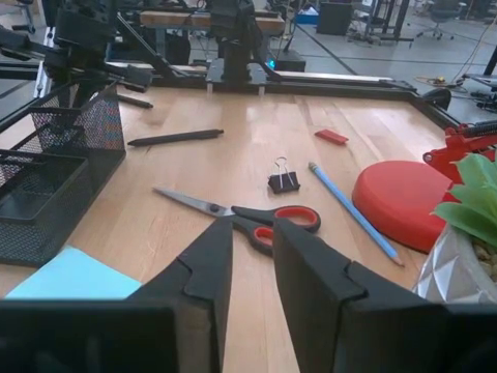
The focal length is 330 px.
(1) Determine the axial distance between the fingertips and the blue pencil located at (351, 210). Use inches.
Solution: Approx. 8.9 in
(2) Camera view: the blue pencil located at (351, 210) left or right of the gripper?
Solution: Right
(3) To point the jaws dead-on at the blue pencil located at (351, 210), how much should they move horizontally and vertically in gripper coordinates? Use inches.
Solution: Right 5.0 in; down 3.7 in
